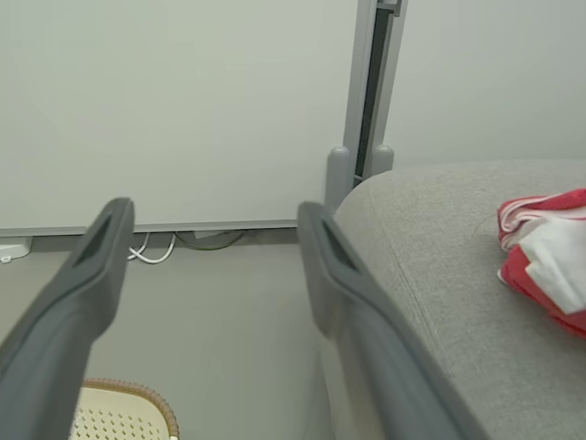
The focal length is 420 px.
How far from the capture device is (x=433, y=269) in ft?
1.178

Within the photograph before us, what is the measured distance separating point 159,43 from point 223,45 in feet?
0.341

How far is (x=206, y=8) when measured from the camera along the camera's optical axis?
1.996 ft

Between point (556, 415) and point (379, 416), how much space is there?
23.9 centimetres

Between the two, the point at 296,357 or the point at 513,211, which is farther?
the point at 296,357

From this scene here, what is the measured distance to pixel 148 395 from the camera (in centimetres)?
44.2

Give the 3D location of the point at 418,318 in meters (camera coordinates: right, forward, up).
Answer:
(0.090, 0.331, -0.072)

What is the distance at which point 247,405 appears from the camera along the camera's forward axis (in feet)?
2.017

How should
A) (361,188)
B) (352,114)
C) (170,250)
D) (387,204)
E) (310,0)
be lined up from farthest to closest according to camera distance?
(170,250)
(352,114)
(310,0)
(361,188)
(387,204)

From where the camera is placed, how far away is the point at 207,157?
75.5cm

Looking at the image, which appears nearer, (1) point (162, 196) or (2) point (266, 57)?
(2) point (266, 57)

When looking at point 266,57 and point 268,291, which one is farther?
point 268,291

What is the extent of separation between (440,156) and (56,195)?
74.6cm

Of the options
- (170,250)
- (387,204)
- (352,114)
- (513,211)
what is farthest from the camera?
(170,250)

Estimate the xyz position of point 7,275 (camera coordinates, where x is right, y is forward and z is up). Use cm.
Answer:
(-59.1, 77.9, -11.9)

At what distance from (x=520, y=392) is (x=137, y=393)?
0.361 m

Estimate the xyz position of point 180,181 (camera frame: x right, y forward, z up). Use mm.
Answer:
(-217, 777, 74)

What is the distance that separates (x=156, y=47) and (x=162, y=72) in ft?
0.138

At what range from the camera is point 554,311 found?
273 millimetres

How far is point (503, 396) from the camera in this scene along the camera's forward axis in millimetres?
268

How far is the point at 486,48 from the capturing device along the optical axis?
71.0cm

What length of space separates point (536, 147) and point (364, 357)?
2.920 ft

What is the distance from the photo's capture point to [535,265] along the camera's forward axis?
0.886 ft
